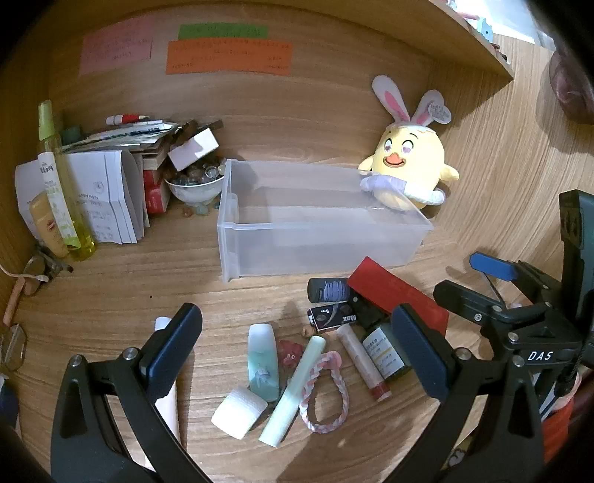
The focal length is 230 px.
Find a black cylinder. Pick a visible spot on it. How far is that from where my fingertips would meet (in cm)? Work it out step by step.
Where the fingertips would meet: pixel (296, 299), depth: about 13.1 cm
Black cylinder: pixel (329, 290), depth: about 22.2 cm
Ahead = object depth - fingertip depth = 22.2 - 13.1 = 9.1 cm
Right of the fingertips: about 3.2 cm
Down from the fingertips: about 1.5 cm
Distance = sqrt(ahead^2 + right^2 + down^2) = sqrt(9.1^2 + 3.2^2 + 1.5^2) = 9.8 cm
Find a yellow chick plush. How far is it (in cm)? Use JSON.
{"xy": [408, 171], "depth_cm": 35.1}
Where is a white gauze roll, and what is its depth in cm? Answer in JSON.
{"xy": [240, 411], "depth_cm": 11.3}
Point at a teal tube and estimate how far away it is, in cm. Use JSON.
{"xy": [264, 362], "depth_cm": 16.6}
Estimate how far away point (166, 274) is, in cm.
23.1
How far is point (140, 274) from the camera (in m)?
0.22
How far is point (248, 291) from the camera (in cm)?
23.6
